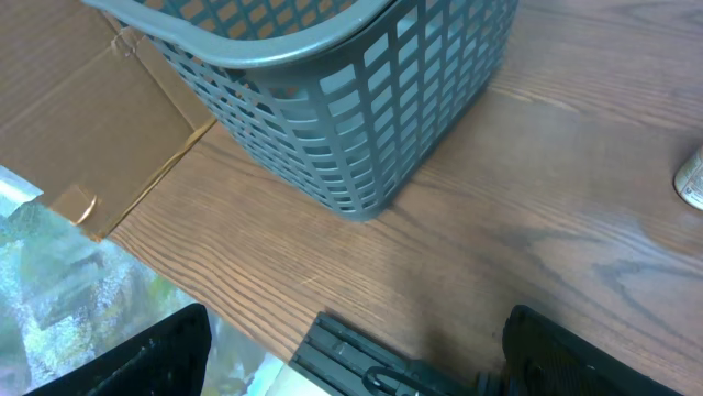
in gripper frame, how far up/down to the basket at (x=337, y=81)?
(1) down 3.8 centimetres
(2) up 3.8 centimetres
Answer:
2
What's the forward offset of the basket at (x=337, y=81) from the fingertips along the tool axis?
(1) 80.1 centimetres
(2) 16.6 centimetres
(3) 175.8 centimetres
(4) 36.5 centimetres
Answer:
2
